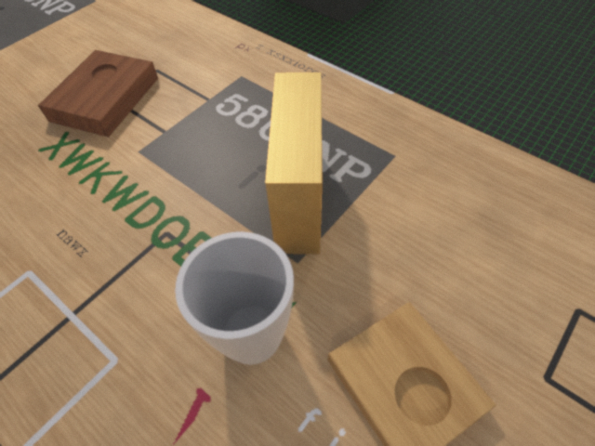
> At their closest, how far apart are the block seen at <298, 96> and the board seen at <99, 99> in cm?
14.0 centimetres
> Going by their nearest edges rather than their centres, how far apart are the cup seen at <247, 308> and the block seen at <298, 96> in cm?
3.0 centimetres
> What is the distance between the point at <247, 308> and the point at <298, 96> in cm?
13.1 centimetres
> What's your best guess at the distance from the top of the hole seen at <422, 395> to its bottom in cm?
0.7 centimetres
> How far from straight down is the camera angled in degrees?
35°
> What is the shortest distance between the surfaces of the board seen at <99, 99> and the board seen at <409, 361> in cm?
24.9 centimetres
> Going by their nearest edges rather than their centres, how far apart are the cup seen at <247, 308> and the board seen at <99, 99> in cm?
18.8 centimetres
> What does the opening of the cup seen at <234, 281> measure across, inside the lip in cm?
4.6 centimetres
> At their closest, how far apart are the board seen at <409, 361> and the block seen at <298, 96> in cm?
6.0 centimetres
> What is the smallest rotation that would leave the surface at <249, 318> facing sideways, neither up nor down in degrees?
90°
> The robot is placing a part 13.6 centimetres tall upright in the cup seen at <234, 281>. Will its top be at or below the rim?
no
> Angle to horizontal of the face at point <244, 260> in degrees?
84°
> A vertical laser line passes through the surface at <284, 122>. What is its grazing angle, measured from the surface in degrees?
90°
